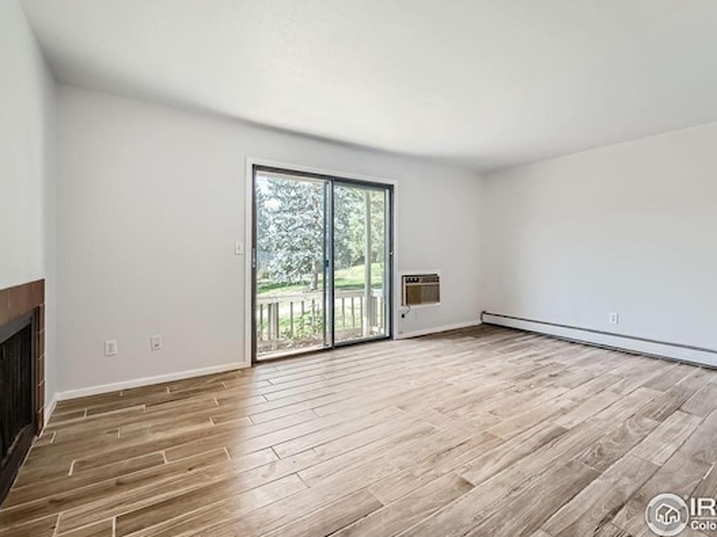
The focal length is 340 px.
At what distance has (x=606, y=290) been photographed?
389 centimetres

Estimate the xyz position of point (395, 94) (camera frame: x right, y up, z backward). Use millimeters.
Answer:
(306, 1382, -2699)

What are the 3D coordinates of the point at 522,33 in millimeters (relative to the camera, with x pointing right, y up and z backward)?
(943, 1349, -1912)

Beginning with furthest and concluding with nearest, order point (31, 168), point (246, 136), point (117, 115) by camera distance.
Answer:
1. point (246, 136)
2. point (117, 115)
3. point (31, 168)

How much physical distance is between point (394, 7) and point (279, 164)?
2070mm

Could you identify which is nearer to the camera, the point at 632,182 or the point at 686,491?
the point at 686,491

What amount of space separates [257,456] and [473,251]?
14.1 ft

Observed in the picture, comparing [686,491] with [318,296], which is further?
[318,296]

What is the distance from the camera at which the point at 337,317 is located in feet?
13.5

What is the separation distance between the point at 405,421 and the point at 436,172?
3600mm

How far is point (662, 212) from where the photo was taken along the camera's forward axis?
11.2 ft

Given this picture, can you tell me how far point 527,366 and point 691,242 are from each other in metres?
2.09

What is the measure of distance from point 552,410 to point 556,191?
316 cm

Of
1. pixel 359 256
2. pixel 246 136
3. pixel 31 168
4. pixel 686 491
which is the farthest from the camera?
pixel 359 256

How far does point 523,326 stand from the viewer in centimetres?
476

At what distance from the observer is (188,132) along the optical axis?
3.10 m

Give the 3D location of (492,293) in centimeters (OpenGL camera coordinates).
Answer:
(210, -39, -517)

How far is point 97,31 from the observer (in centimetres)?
206

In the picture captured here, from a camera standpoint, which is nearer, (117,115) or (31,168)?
(31,168)

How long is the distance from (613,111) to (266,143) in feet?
10.6

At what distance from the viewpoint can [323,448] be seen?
192 centimetres

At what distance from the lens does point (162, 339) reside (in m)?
3.00

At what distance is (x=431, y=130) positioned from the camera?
3.48m
